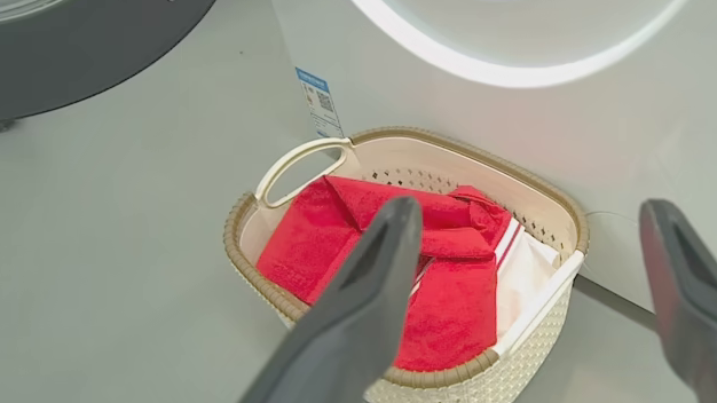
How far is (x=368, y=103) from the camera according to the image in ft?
2.197

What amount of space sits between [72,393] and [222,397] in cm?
15.0

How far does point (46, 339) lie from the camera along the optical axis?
681mm

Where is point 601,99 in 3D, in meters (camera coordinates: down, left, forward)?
(-0.081, -0.186, 0.412)

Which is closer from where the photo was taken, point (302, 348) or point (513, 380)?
point (302, 348)

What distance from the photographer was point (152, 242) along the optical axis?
0.777 meters

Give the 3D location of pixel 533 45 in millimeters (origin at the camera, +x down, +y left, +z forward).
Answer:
(-132, -143, 457)

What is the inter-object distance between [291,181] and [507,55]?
0.240 meters

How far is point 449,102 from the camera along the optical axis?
548mm

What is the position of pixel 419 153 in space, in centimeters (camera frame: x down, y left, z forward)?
(-4.9, -6.3, 59.3)

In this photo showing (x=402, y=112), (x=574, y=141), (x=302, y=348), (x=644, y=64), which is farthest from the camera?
(x=402, y=112)

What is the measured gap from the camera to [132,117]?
1.050 meters

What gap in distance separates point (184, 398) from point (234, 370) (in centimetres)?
4.8

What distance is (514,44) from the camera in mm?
472

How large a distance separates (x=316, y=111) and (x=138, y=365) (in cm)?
36.1

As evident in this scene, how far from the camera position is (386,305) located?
92 mm

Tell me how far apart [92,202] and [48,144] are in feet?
0.701

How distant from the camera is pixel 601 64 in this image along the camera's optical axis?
0.398 m

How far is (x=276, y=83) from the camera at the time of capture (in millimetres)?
1077

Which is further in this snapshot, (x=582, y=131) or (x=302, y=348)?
(x=582, y=131)

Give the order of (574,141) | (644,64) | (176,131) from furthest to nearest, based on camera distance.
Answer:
(176,131) > (574,141) > (644,64)

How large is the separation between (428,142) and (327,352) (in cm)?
51.6

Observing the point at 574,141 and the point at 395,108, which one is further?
the point at 395,108
